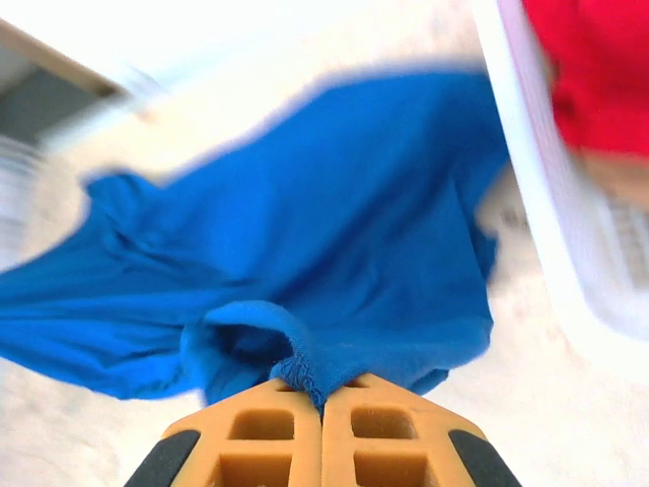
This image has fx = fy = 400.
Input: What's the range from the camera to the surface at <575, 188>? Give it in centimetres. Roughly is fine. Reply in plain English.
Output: Seen from the camera, the surface at <575, 188> lies at a depth of 25 cm.
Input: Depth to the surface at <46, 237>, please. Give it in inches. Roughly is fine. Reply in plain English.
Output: The distance from the camera to the surface at <46, 237> is 26 in.
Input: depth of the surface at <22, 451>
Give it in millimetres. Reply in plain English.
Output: The camera is separated from the surface at <22, 451> by 569 mm.
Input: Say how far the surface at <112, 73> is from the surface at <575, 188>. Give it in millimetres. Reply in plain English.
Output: Measured point to point, the surface at <112, 73> and the surface at <575, 188> are 719 mm apart.
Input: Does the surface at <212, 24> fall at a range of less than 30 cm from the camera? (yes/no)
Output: No.
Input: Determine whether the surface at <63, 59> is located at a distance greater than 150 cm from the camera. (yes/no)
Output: No.
